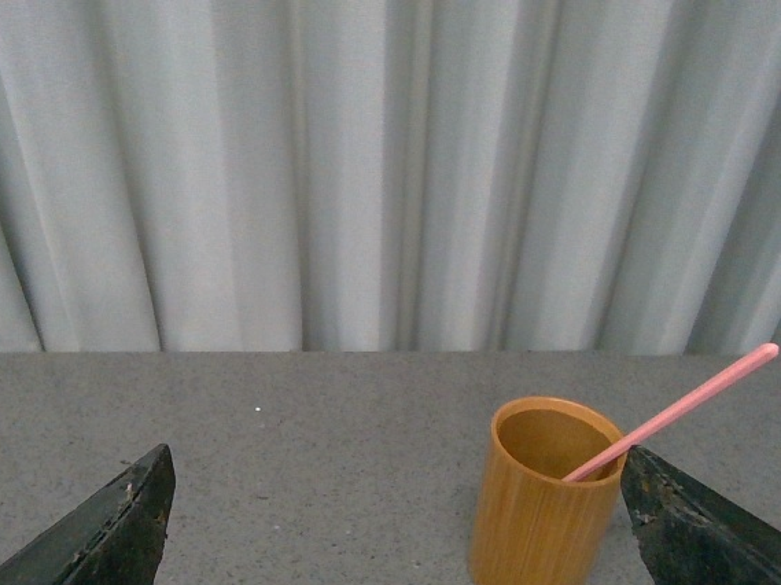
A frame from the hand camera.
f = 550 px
[request] Ignoring left-right and up-down, how far ahead of the fingers along the approach axis is the thin pink plastic chopstick seen at (751,357) in inches? Round it.
[reply] 6 in
[request] Would you say the thin pink plastic chopstick seen at (751,357) is left or right of the gripper?
[reply] right
